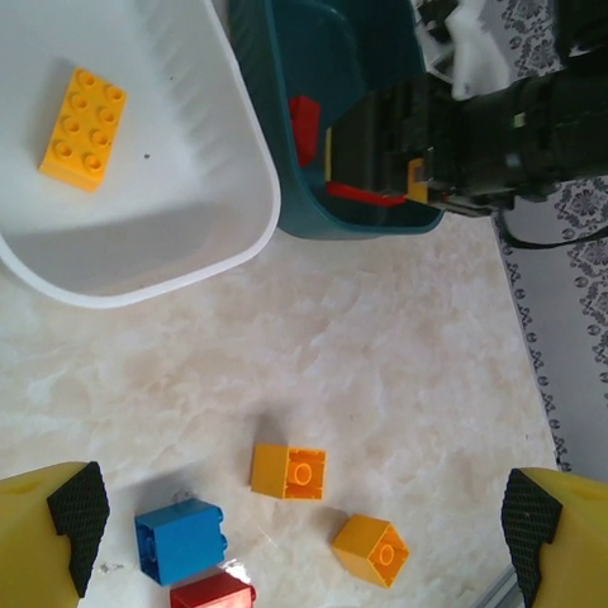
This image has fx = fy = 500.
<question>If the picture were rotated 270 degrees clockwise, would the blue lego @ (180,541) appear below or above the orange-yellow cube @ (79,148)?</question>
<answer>above</answer>
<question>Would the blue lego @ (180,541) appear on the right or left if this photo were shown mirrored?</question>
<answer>right</answer>
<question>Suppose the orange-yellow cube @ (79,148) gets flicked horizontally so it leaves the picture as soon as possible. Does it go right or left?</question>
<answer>left</answer>
